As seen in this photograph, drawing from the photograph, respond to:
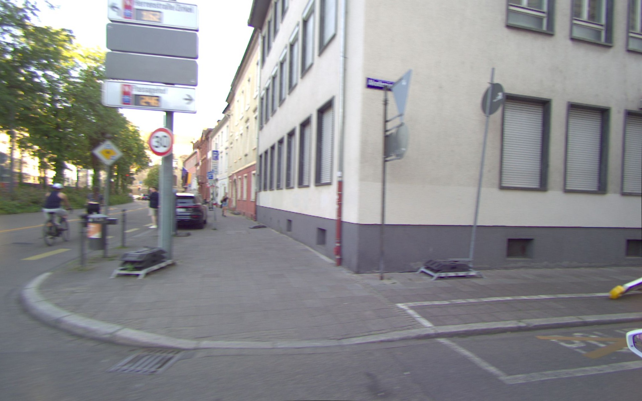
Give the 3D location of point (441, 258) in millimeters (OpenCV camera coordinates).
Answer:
(2323, 1051, 6482)

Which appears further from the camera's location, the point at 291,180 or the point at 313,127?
the point at 291,180

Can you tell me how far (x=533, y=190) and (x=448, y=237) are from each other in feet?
7.99

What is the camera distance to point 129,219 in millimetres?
17644

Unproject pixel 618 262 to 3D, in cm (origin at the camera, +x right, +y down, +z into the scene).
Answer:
(720, 140, 804)

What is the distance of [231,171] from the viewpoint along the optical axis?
30896 mm

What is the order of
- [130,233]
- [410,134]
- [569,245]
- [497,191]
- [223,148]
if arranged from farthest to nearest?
[223,148], [130,233], [569,245], [497,191], [410,134]

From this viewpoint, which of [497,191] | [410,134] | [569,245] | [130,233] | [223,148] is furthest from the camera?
[223,148]

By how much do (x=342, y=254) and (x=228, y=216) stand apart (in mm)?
15620

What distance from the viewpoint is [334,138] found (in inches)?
307

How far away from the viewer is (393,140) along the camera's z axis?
5.85 meters

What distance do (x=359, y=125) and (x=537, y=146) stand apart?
4550mm

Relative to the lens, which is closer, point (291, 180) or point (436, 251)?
point (436, 251)

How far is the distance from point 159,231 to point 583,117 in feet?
44.8

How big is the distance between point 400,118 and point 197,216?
11.6 m

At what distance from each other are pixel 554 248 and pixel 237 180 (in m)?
23.8

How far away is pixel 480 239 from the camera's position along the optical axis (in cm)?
724

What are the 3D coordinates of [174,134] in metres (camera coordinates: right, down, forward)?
(-3.10, -1.37, 6.83)

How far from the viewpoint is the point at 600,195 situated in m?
8.18

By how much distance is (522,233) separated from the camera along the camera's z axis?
7.81 meters

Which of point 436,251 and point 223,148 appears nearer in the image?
point 436,251

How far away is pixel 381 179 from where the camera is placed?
6.38m

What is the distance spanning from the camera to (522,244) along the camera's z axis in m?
7.77
